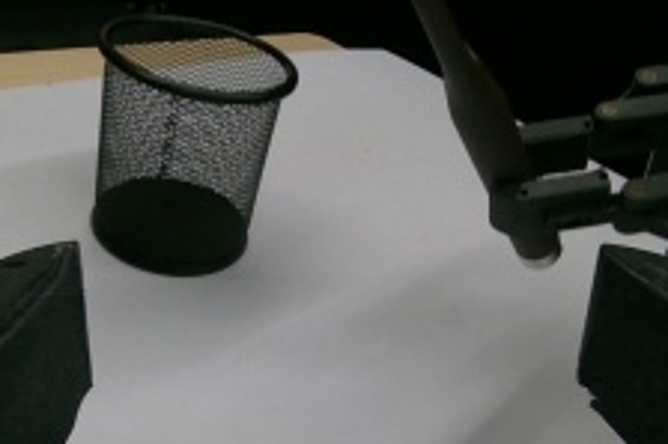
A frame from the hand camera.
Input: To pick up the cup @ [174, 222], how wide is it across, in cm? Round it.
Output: Around 8 cm
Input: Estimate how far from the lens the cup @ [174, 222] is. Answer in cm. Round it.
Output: Around 30 cm
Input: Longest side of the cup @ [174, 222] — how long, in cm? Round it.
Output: Around 13 cm
